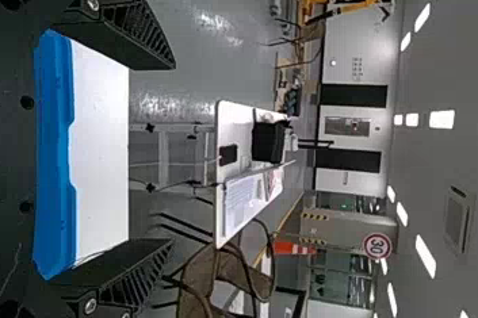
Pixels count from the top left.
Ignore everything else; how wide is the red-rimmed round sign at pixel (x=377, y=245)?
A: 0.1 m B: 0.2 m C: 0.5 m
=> C
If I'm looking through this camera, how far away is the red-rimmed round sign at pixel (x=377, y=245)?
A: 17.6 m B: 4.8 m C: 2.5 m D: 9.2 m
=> B
